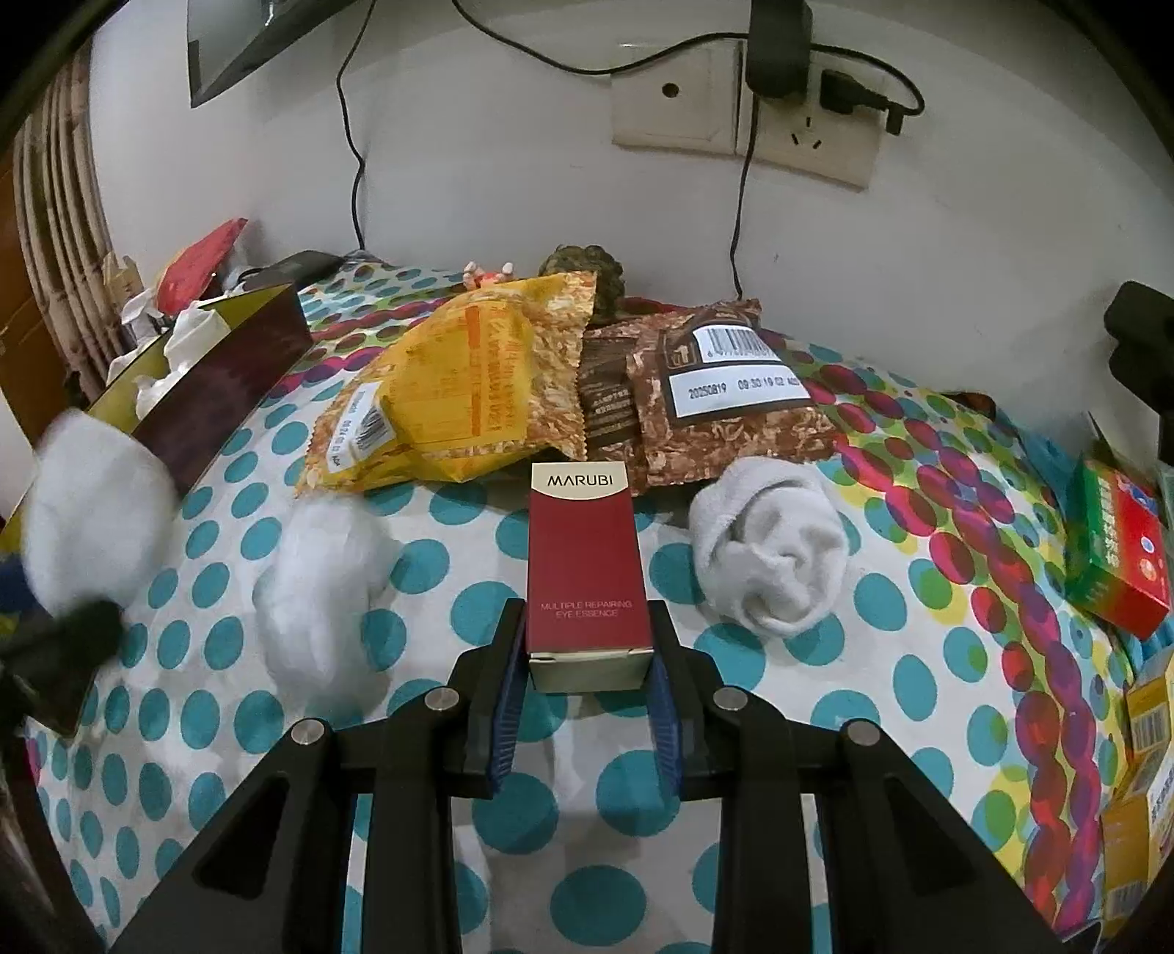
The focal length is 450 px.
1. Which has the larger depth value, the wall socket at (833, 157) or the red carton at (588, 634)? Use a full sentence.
As for the wall socket at (833, 157) and the red carton at (588, 634), the farther away is the wall socket.
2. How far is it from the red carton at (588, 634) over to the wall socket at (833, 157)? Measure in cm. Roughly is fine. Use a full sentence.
The distance from the red carton at (588, 634) to the wall socket at (833, 157) is 28 cm.
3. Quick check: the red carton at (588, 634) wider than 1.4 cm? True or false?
True
